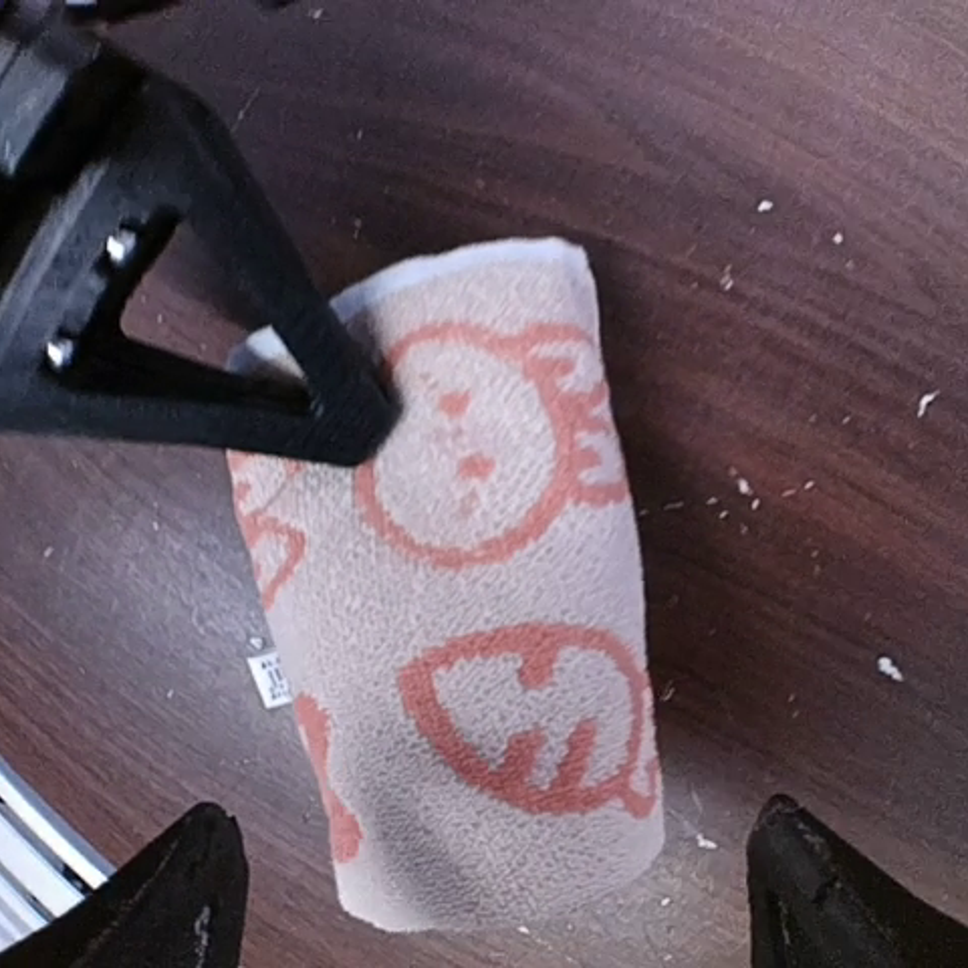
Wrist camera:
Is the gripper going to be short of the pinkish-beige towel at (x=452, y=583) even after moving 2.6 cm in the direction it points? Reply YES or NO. YES
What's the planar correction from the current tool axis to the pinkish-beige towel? left: 0.7 cm; up: 2.1 cm
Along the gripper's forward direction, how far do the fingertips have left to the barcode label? 7.7 cm
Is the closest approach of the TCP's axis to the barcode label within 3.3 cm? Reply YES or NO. NO
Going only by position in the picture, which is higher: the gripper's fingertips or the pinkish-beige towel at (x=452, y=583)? the pinkish-beige towel at (x=452, y=583)
